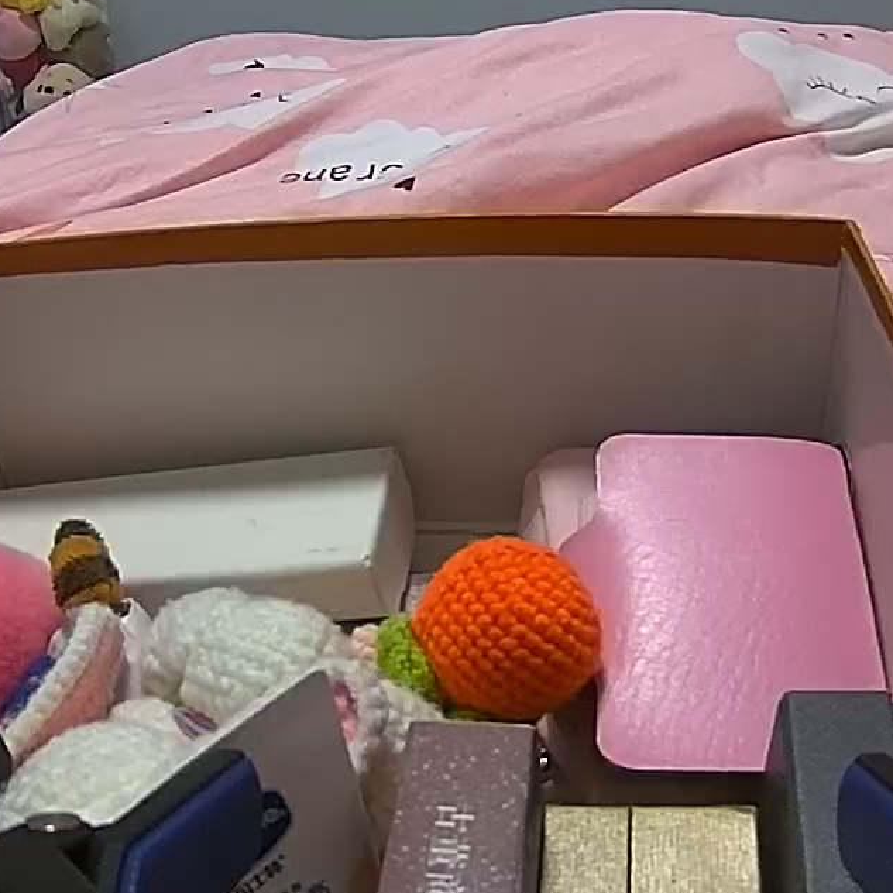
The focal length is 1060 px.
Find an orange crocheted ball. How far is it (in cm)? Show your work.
Location: (508, 624)
Edge pixels: (432, 575), (565, 705)
Apparent size = sqrt((565 - 432)^2 + (705 - 575)^2) = 186 px
Physical size ≈ 4.3 cm
Distance = focal length * physical size / apparent size = 1060 * 4.3 / 186 = 24.5 cm
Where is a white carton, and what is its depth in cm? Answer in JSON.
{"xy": [233, 518], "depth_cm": 31.3}
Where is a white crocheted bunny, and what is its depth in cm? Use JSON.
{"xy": [233, 652], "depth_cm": 21.1}
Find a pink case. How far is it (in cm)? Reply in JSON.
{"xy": [727, 588], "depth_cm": 26.4}
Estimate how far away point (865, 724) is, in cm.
19.8
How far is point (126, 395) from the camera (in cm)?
33.3
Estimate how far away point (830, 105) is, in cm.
72.7
